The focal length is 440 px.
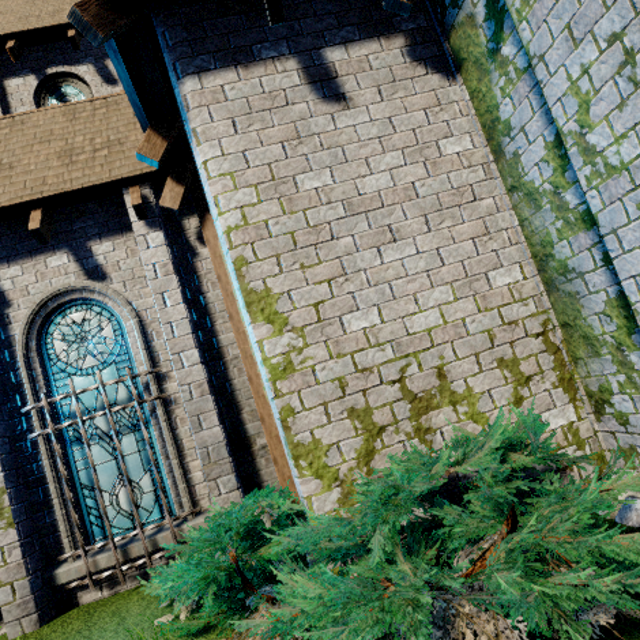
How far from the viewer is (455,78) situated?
5.00m

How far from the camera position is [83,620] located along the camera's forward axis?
5433mm

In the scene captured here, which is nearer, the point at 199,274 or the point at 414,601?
the point at 414,601

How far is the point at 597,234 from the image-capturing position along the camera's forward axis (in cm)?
376

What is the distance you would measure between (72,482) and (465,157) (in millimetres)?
6956

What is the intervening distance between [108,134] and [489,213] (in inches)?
275

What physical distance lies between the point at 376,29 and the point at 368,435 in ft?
14.4

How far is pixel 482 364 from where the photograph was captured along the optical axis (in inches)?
171

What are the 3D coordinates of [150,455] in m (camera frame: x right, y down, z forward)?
(-2.52, 2.03, 6.34)

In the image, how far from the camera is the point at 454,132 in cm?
486

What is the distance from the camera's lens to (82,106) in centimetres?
916

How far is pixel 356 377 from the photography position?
13.7 ft

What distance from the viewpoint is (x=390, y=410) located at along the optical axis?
13.6ft

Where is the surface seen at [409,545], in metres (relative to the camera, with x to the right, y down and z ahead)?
(0.61, 1.55, 2.90)

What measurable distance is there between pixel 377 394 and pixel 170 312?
3.86 meters

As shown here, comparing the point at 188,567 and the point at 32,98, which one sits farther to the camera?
the point at 32,98

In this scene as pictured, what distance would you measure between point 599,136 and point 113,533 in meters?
7.52

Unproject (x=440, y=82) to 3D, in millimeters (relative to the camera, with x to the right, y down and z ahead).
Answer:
(1320, -2580, 4972)

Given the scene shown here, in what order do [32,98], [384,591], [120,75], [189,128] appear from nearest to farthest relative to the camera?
[384,591]
[189,128]
[120,75]
[32,98]

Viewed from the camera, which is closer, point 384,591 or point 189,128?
point 384,591

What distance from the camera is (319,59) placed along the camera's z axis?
4.85 m

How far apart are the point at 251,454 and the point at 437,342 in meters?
3.81

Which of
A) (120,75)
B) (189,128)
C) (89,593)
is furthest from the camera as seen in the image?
(89,593)
